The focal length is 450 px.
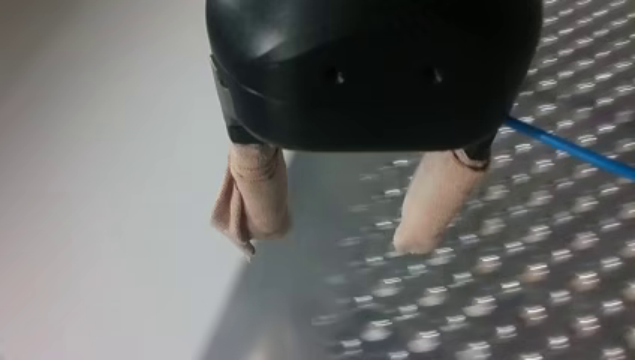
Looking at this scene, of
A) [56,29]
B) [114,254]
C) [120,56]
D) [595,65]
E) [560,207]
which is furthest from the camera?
[56,29]

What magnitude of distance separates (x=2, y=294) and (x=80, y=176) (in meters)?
0.078

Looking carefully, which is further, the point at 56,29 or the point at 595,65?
the point at 56,29

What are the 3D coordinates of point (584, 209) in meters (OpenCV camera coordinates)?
(0.124, 0.007, 0.217)

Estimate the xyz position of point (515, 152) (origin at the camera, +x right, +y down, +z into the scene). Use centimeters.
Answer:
(10.2, -2.2, 24.2)

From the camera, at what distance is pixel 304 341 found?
19.8 centimetres

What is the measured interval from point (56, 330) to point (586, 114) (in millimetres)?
293

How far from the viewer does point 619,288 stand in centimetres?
19.3

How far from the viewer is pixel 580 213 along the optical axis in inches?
8.50

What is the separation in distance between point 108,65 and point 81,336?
0.689ft

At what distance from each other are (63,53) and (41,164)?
0.118 meters

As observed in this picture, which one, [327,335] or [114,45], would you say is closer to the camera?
[327,335]

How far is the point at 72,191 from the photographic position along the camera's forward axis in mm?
270

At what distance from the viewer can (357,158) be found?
25.4 centimetres

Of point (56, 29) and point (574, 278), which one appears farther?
point (56, 29)

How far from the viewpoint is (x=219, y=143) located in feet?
0.910

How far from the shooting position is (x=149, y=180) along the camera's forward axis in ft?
0.874

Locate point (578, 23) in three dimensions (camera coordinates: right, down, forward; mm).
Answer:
(164, -109, 291)

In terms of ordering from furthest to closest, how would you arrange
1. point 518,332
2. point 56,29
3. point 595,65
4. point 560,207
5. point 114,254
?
point 56,29
point 595,65
point 114,254
point 560,207
point 518,332

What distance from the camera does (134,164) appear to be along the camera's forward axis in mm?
276

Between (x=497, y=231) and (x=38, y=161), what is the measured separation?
0.904 feet

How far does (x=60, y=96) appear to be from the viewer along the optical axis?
1.067 feet
